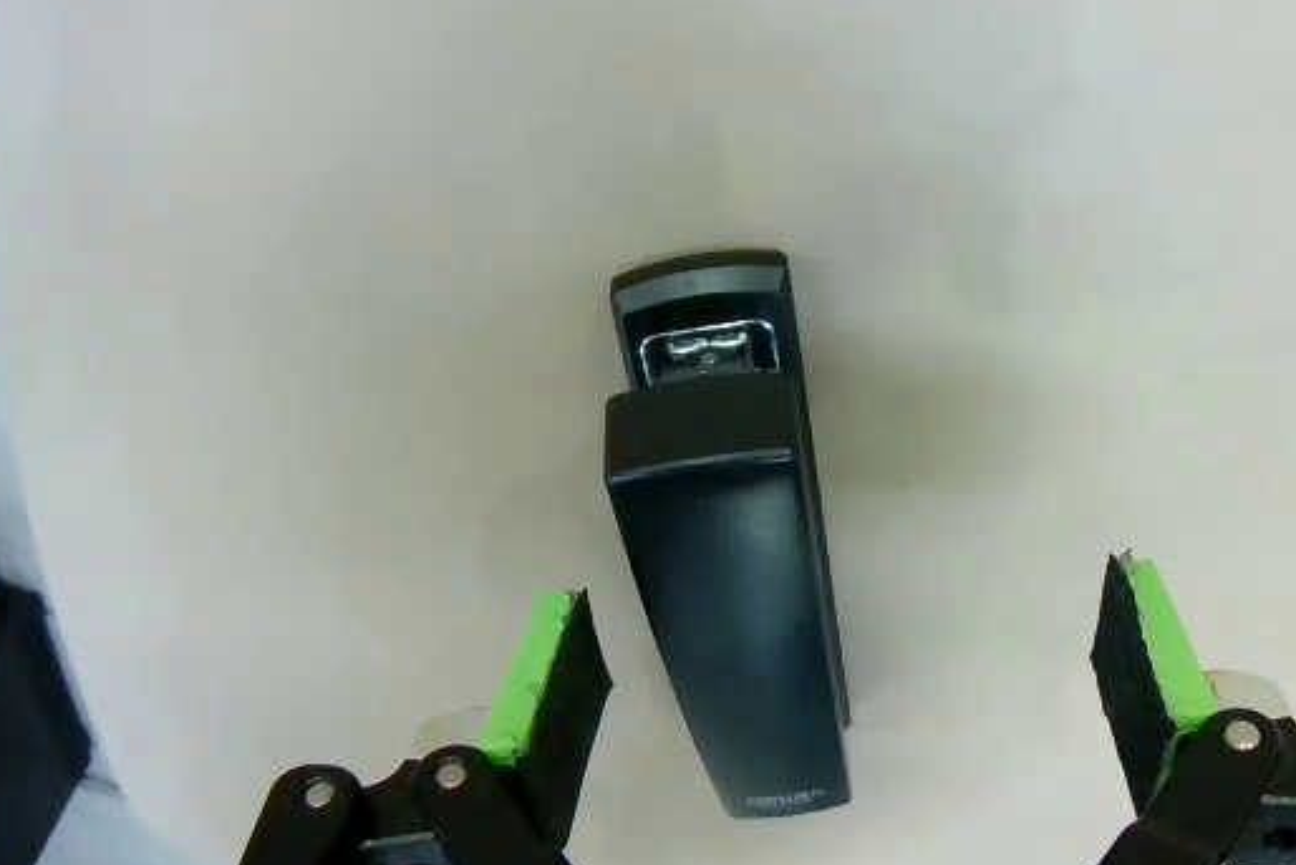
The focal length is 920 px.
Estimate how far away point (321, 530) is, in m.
0.193
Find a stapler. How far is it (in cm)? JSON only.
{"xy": [724, 563], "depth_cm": 13.4}
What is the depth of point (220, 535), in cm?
19.2
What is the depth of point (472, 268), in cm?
17.1
